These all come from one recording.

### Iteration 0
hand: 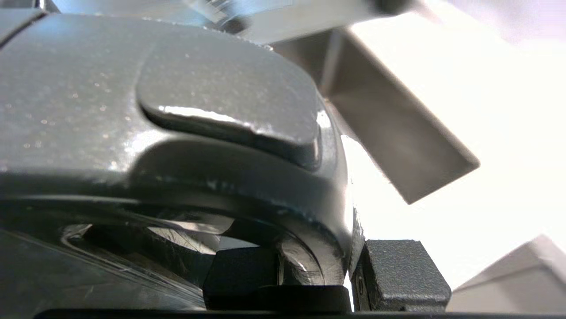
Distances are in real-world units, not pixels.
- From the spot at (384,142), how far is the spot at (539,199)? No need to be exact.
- It's about 10 inches.
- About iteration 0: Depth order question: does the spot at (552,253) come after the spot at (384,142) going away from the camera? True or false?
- false

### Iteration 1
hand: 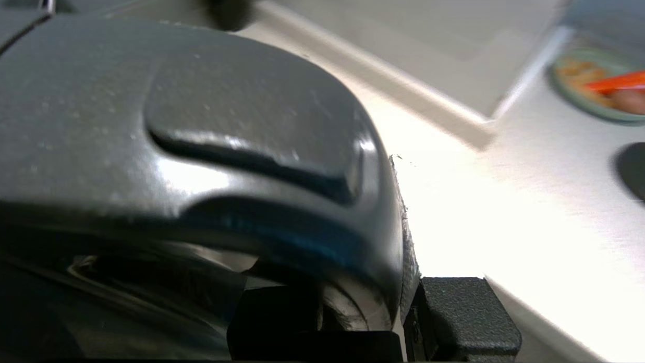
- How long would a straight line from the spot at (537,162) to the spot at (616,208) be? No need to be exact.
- It comes to 5 inches.
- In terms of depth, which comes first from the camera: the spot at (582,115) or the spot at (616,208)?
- That's the spot at (616,208).
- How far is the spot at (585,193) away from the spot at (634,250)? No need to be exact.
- Close to 4 inches.
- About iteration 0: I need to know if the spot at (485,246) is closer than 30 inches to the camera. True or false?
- true

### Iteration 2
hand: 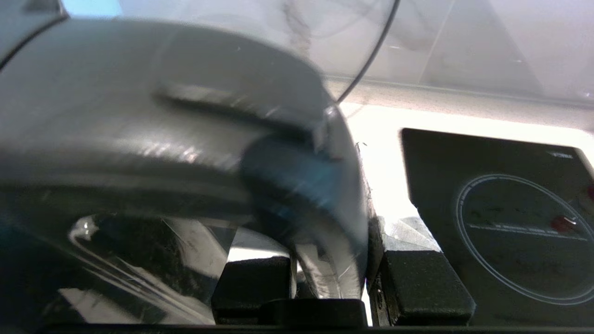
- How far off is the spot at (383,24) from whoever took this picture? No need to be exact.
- It's about 16 inches away.
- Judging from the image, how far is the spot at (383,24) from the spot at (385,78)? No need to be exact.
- About 3 inches apart.
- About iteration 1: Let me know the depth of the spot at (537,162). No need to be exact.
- Somewhere near 22 inches.
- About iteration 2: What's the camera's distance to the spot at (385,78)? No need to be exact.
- Approximately 18 inches.

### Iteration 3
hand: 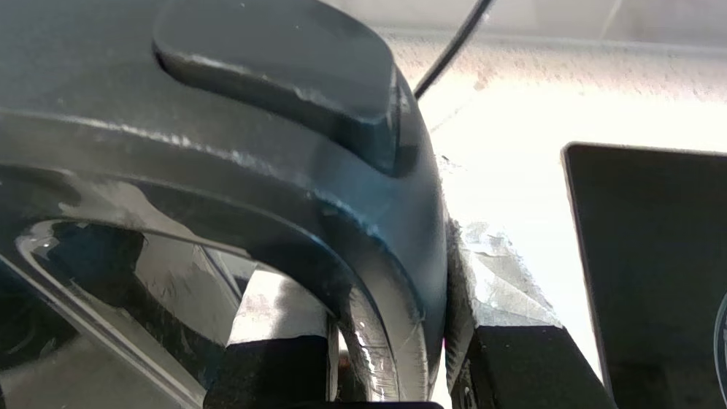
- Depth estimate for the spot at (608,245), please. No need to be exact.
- Close to 14 inches.

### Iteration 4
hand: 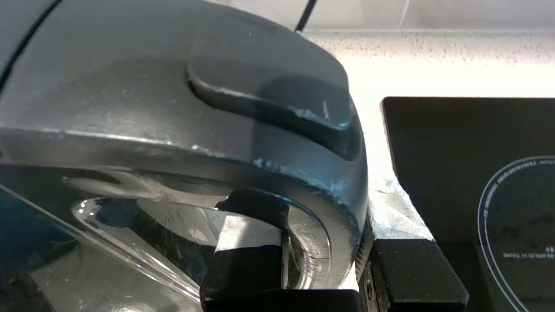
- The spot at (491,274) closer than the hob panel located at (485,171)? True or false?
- true
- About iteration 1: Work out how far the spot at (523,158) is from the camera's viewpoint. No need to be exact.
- 22 inches from the camera.
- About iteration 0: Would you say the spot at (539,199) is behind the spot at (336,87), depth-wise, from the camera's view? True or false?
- false
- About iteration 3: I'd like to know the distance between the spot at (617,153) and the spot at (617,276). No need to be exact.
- It comes to 4 inches.
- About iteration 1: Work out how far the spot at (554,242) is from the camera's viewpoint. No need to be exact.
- Maybe 18 inches.
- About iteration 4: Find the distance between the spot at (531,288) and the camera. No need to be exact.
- Depth: 10 inches.
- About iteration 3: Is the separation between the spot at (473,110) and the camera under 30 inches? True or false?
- true
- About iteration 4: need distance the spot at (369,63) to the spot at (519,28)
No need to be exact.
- It's about 7 inches.
